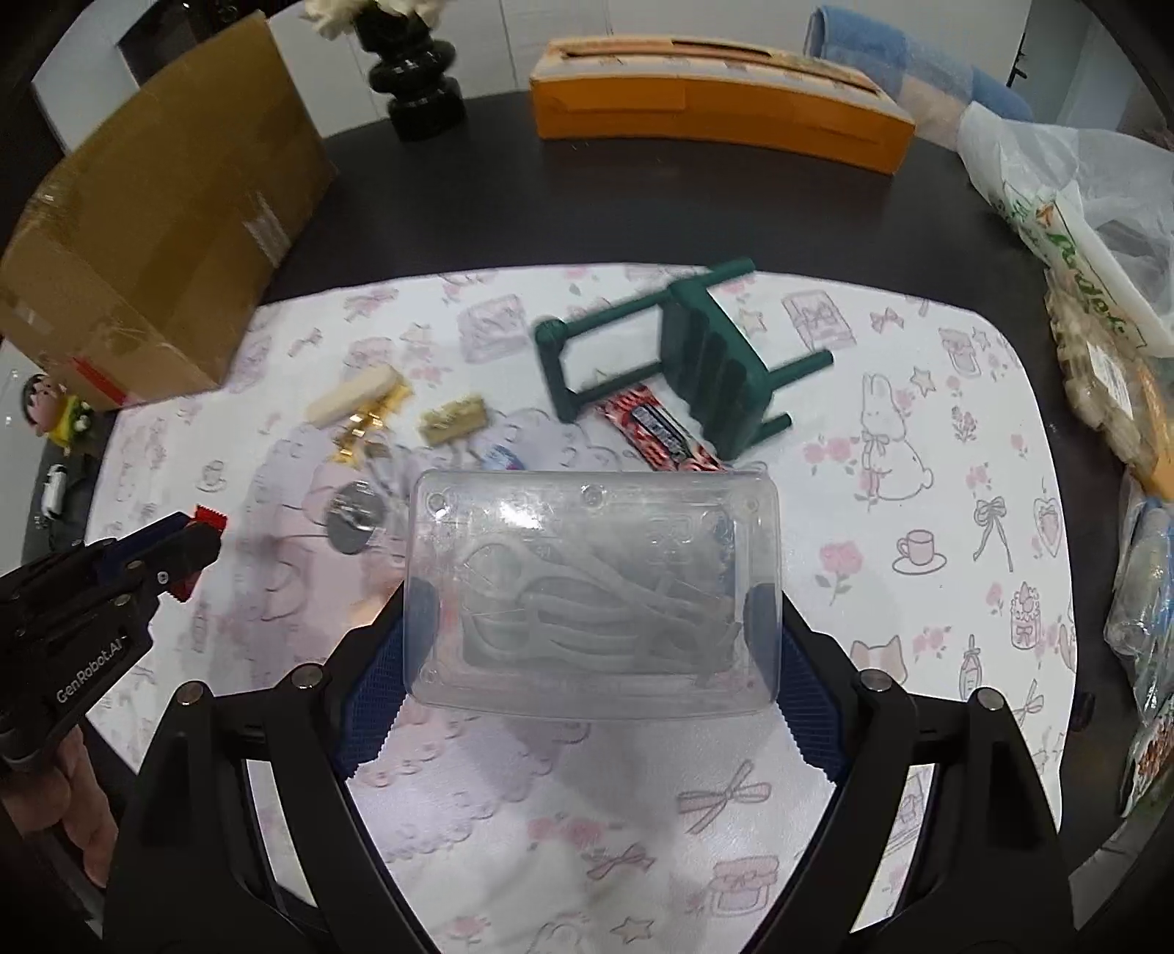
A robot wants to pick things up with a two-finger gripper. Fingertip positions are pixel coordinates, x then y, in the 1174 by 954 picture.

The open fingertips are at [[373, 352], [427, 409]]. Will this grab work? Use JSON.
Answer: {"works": true}

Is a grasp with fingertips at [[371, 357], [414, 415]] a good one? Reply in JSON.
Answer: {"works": true}

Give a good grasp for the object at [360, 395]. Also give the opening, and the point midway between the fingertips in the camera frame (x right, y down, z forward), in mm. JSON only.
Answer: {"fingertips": [[354, 365], [384, 443]], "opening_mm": 62, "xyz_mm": [-121, -34, 225]}

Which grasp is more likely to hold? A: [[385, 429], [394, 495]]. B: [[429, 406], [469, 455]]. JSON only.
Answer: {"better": "B", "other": "misses"}

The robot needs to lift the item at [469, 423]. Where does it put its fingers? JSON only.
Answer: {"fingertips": [[449, 392], [464, 456]]}

